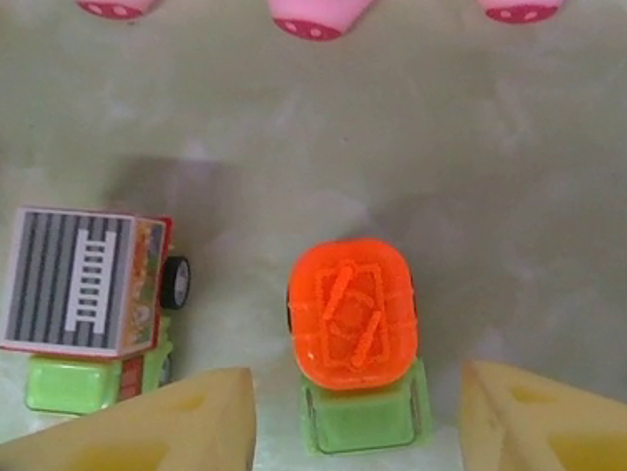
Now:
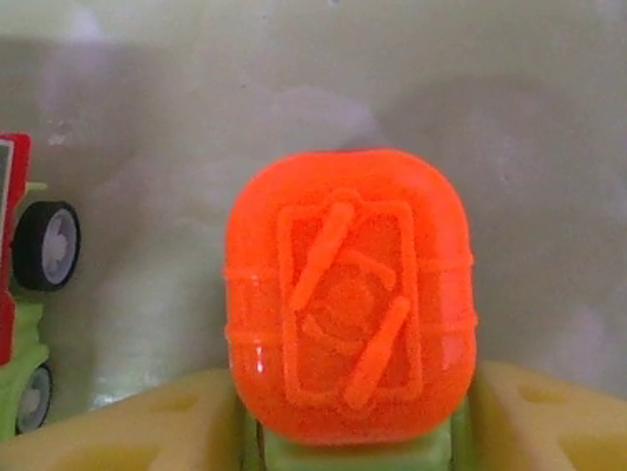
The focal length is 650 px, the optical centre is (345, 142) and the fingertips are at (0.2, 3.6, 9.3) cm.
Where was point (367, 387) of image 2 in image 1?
[362, 356]
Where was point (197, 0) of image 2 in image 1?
[263, 137]
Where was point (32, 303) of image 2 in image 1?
[165, 316]
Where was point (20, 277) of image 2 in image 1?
[162, 300]
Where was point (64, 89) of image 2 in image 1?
[181, 188]
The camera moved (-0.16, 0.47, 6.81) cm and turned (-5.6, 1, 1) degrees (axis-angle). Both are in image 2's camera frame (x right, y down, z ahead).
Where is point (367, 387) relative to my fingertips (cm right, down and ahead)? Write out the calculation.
Same point in image 1: (362, 356)
Lens distortion: small
Without the rotation = (362, 356) rotated by (5.6, -1, -1) degrees = (353, 287)
Parallax in y = 287 - 387 = -100 px
Pixels from centre = 287 - 142 = 145 px
Depth = (focal length × move down - pixels from centre × move ahead) / parallax = (650 × 0.47 - 145 × 6.81) / (-100) = (305.5 - 987.45) / (-100) = -681.95 / (-100) = 6.8 cm
Right of the camera = (x - centre x) × depth / focal length = (367 - 345) × 6.8 / 650 = 0.2 cm
Down from the camera = (y - centre y) × depth / focal length = (387 - 142) × 6.8 / 650 = 2.6 cm
Offset = (right, down, depth) - fingertips = (0.2, 2.6, 6.8) - (0.2, 3.6, 9.3) = (0.0, -1.0, -2.5) cm
Between the fingers? no
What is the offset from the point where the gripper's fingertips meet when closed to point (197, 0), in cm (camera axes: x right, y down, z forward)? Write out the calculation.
Same point in image 1: (263, 137)
Lens distortion: small
Without the rotation = (263, 137) rotated by (5.6, -1, -1) degrees = (250, 75)
Parallax in y = 75 - 0 = 75 px
Pixels from centre = 75 - 142 = -67 px
Depth = (focal length × move down - pixels from centre × move ahead) / parallax = (650 × 0.47 - (-67) × 6.81) / 75 = (305.5 - (-456.27)) / 75 = 761.77 / 75 = 10.2 cm
Right of the camera = (x - centre x) × depth / focal length = (197 - 345) × 10.2 / 650 = -2.3 cm
Down from the camera = (y - centre y) × depth / focal length = (0 - 142) × 10.2 / 650 = -2.2 cm
Offset = (right, down, depth) - fingertips = (-2.3, -2.2, 10.2) - (0.2, 3.6, 9.3) = (-2.5, -5.8, 0.9) cm
Between the fingers? no
